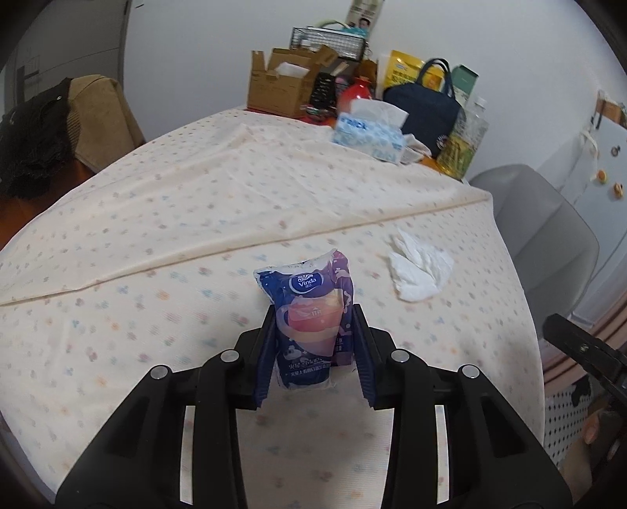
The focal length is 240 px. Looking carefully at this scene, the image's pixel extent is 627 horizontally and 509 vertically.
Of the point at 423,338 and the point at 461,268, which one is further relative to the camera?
the point at 461,268

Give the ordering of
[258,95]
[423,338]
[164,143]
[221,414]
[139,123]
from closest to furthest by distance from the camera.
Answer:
1. [221,414]
2. [423,338]
3. [164,143]
4. [258,95]
5. [139,123]

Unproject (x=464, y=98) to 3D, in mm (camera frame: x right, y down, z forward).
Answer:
(558, -563, 628)

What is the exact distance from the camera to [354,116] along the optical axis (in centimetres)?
40.6

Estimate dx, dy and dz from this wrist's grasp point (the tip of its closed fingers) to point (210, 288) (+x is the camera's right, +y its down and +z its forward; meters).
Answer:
(-0.080, -0.006, 0.043)

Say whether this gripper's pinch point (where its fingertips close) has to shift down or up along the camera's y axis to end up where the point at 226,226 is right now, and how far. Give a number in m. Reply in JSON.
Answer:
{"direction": "up", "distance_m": 0.057}

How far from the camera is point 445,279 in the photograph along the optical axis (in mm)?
231

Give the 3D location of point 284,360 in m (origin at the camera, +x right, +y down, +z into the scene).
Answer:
(-0.013, 0.051, 0.103)

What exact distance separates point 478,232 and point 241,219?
37.7cm

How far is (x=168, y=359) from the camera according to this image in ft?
0.416

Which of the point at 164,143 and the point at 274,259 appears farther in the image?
the point at 164,143

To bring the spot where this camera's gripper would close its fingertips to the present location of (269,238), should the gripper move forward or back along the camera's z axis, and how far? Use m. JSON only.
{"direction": "forward", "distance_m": 0.088}

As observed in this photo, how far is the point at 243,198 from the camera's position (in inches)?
10.06

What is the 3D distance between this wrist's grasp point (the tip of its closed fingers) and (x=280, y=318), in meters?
0.029

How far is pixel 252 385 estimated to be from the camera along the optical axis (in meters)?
0.065

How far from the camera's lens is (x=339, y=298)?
0.113 metres

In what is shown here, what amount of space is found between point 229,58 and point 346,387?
1.222 metres

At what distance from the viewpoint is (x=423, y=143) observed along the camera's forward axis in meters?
0.562

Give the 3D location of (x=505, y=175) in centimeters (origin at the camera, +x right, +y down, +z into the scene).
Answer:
(55.6, -21.8, 50.8)

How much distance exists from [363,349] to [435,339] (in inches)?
5.44

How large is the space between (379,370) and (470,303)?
21.7cm

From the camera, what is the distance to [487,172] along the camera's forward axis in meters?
0.540

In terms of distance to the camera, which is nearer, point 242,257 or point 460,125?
point 242,257

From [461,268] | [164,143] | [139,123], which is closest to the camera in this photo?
[461,268]

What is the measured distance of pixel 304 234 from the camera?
236 millimetres

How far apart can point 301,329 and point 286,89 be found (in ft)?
1.874

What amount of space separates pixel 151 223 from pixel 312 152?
25.9 cm
